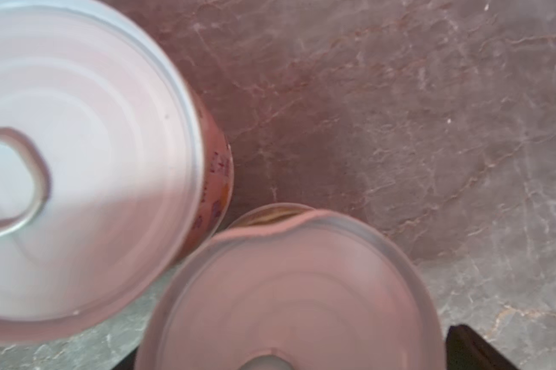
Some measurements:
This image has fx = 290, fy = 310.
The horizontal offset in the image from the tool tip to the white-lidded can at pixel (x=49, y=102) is 6.0 centimeters left.
